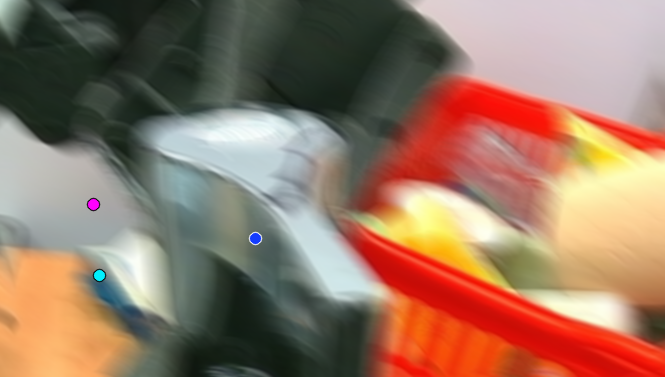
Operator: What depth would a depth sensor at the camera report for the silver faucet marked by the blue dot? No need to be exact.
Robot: approx. 9 cm
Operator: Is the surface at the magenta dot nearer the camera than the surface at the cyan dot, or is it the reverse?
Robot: the surface at the cyan dot
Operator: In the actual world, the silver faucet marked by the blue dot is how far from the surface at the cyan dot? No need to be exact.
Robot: approx. 64 cm
